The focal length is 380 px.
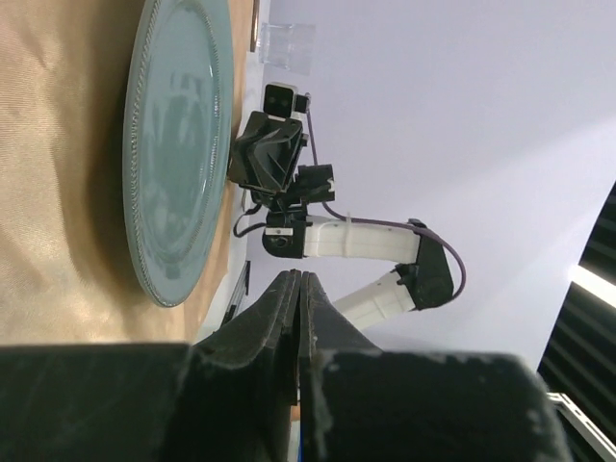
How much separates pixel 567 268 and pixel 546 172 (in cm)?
27.5

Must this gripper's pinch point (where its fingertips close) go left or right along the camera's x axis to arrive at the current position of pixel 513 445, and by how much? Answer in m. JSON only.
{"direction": "right", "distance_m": 0.020}

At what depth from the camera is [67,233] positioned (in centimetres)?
14.4

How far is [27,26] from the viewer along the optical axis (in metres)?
0.11

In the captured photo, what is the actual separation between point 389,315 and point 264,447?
0.56m

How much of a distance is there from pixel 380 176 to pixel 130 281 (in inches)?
28.97

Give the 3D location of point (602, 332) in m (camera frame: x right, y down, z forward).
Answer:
(1.188, 0.401, 1.525)

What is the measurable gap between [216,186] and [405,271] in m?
0.37

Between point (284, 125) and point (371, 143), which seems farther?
point (371, 143)

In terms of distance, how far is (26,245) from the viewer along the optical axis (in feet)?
0.40

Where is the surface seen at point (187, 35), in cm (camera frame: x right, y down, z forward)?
(-7.7, -12.3, 23.0)

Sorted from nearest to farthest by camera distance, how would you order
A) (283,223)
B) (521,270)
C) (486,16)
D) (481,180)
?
(283,223) → (486,16) → (481,180) → (521,270)

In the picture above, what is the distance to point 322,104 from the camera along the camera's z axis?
830 mm

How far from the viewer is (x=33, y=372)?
1.26 inches

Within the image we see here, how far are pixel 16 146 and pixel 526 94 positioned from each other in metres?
0.95

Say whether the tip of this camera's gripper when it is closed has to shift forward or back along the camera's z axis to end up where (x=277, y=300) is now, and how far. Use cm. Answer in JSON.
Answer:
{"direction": "back", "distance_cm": 4.5}

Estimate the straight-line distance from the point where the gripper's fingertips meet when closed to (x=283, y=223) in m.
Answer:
0.41

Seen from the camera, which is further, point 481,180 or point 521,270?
point 521,270

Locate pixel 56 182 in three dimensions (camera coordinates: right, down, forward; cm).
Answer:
(-9.2, -1.9, 13.4)

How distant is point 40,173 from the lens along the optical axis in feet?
0.41

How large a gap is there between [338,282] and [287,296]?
85.8 centimetres

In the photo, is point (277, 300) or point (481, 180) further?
point (481, 180)

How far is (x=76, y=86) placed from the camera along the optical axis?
138 mm

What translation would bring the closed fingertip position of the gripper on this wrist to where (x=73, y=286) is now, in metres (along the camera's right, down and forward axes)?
(-0.094, 0.005, 0.004)

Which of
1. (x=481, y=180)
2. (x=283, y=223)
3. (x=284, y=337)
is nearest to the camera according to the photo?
(x=284, y=337)

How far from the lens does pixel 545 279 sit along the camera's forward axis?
3.235ft

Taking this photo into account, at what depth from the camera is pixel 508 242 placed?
94.2 cm
